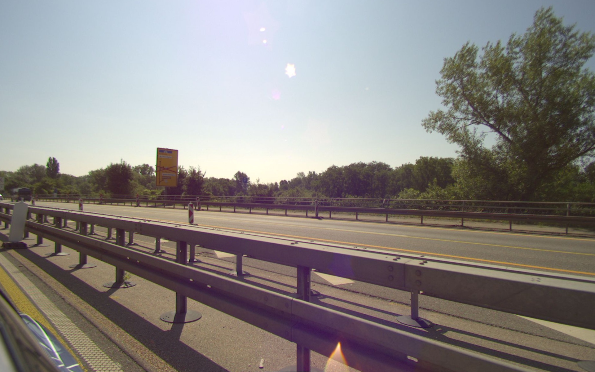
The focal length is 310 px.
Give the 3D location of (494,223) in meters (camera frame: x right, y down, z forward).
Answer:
(10.67, 2.01, 16.36)

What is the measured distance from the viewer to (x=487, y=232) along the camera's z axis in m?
13.4

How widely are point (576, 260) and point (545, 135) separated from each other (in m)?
12.1

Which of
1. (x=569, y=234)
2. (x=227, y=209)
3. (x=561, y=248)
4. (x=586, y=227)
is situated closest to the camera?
(x=561, y=248)

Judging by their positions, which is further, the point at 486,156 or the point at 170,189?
the point at 170,189

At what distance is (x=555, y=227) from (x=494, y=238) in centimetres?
576

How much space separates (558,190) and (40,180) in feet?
322

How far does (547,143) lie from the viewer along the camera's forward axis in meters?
18.0

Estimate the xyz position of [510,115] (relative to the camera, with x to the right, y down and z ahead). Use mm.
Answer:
(13653, -4221, 19367)

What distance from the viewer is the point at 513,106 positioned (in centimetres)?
2047

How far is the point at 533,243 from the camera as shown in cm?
1085

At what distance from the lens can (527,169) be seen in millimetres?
21501

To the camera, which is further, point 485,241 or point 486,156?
point 486,156

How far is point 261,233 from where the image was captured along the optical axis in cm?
1349

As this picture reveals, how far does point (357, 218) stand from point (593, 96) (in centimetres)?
1710

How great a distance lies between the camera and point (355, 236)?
12675mm

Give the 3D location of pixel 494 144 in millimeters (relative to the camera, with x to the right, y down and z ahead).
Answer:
(15082, -2937, 23136)

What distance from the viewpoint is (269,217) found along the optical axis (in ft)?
70.0

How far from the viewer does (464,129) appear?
925 inches

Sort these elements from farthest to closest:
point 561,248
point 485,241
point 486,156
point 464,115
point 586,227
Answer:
point 464,115 > point 486,156 > point 586,227 > point 485,241 > point 561,248

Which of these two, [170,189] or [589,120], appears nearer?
[589,120]

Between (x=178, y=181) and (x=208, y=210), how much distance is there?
19613mm

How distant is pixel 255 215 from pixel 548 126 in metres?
18.5
